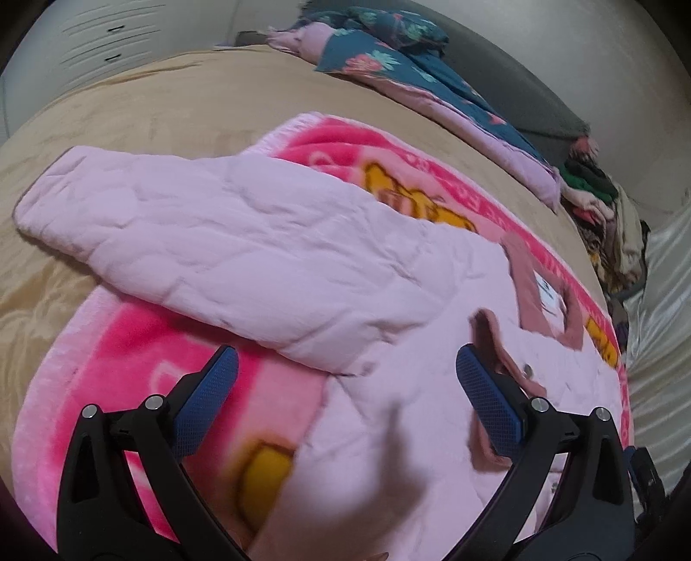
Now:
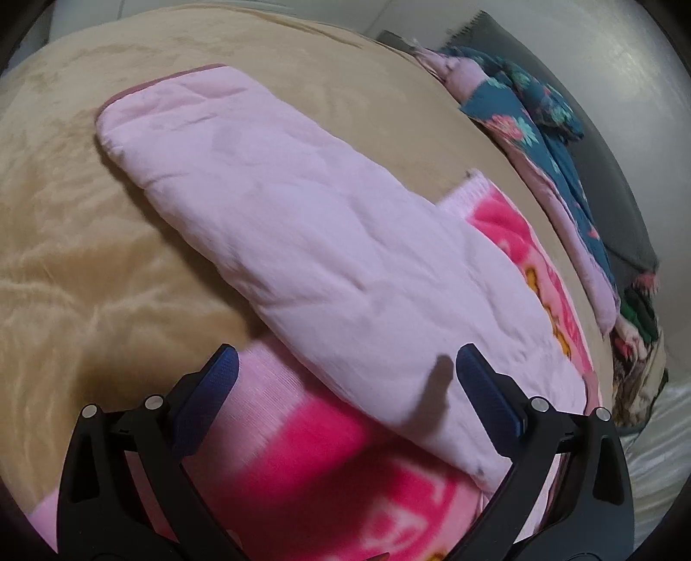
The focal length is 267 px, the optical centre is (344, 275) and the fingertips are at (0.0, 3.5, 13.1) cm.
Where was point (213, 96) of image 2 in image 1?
[68, 171]
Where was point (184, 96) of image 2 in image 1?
[52, 180]
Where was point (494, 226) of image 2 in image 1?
[309, 146]
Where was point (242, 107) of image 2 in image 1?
[82, 169]
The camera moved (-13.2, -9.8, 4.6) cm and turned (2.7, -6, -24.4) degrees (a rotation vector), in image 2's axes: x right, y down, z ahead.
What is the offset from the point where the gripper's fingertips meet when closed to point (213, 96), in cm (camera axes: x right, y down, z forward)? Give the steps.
Same point in image 1: (68, 171)
Lens distortion: too large to triangulate
Depth ≈ 15.7 cm
Right of the camera ≈ -10.5 cm
Down from the camera ≈ -14.3 cm
Offset = (right, down, depth) − fingertips = (-10.5, -14.3, 15.7) − (0.0, 3.5, 13.1) = (-10.5, -17.8, 2.6) cm
Between the fingers? no
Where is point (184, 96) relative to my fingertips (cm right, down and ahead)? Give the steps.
Same point in image 1: (52, 180)
Lens distortion: too large to triangulate
Depth ≈ 14.0 cm
Right of the camera ≈ -12.2 cm
Down from the camera ≈ -13.6 cm
Offset = (right, down, depth) − fingertips = (-12.2, -13.6, 14.0) − (0.0, 3.5, 13.1) = (-12.2, -17.1, 0.9) cm
Between the fingers? no
